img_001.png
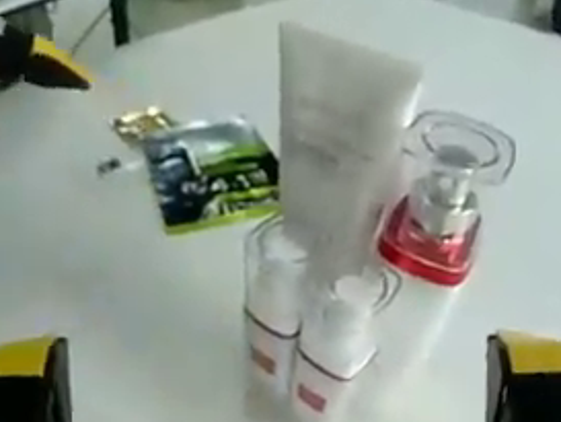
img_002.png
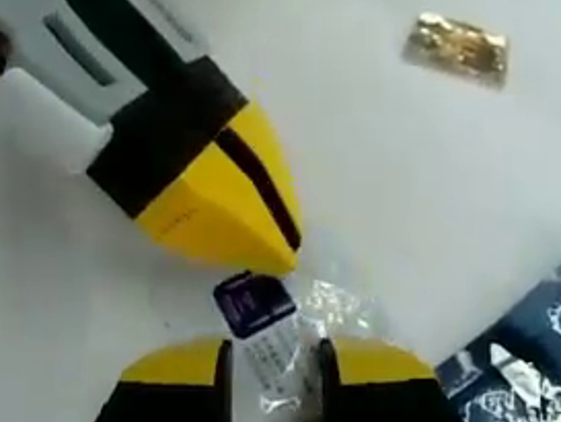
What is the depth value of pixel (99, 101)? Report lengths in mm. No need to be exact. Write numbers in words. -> ninety-eight millimetres
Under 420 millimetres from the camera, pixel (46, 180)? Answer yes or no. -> yes
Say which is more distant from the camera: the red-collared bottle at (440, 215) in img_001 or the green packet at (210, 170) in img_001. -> the green packet
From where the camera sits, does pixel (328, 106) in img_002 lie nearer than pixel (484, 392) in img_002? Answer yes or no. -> no
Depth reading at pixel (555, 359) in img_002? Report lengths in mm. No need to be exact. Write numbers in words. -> one hundred seventeen millimetres
